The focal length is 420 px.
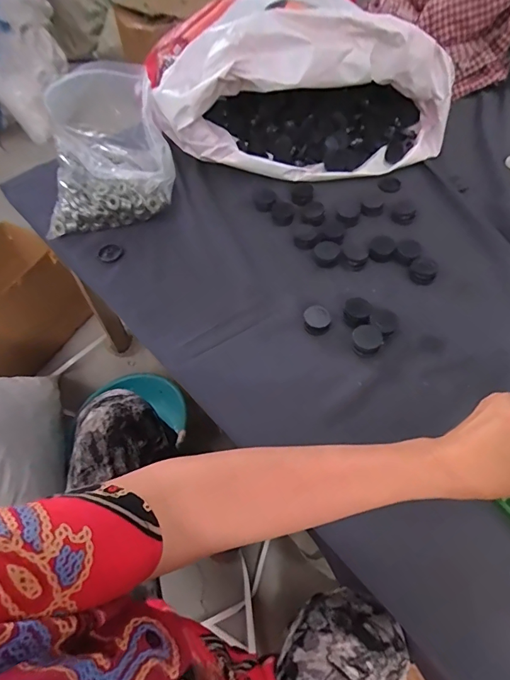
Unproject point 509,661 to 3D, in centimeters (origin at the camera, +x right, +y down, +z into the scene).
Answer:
(20.0, 25.3, 33.2)

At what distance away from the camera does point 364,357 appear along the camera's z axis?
48.9 centimetres

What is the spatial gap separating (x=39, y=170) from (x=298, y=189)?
42.9 centimetres

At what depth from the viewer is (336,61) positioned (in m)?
0.610

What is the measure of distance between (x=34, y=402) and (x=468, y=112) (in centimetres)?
98.3

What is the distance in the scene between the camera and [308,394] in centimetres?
46.2

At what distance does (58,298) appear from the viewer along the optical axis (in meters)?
1.036

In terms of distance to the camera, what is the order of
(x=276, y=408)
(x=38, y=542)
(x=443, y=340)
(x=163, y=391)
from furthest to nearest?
(x=163, y=391)
(x=443, y=340)
(x=276, y=408)
(x=38, y=542)

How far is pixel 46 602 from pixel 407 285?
50.3 cm

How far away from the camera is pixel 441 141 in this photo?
0.714 metres

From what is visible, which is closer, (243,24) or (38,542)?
(38,542)

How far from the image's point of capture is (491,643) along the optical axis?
340 millimetres

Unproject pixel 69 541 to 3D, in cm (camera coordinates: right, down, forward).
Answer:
(-10.7, 11.6, 24.2)

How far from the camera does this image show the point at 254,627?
0.749m

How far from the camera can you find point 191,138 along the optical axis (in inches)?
25.90

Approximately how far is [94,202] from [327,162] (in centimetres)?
37.5

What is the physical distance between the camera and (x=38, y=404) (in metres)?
0.786

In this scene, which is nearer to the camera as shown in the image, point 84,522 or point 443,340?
point 84,522

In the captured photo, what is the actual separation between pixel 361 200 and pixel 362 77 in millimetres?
179

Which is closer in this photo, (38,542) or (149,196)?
(38,542)

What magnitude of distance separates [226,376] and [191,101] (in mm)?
407

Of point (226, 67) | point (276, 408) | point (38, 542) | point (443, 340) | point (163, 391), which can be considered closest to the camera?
point (38, 542)

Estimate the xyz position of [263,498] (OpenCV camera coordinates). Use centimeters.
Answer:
(0.7, 12.4, 32.7)
